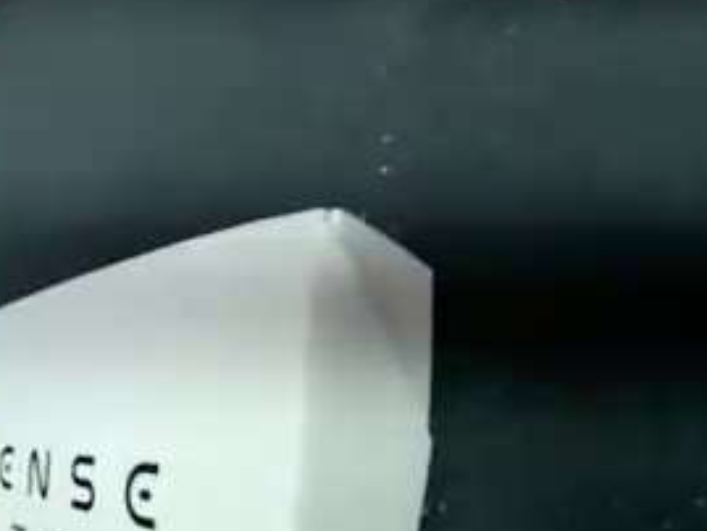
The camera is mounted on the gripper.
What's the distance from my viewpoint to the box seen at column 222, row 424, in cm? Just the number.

10.4

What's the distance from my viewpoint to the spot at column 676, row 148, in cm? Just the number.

11.7

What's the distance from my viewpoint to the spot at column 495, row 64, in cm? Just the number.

14.9

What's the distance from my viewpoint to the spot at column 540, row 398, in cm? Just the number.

11.6

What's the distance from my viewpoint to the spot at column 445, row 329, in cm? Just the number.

13.3

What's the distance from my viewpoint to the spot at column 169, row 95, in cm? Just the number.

23.0

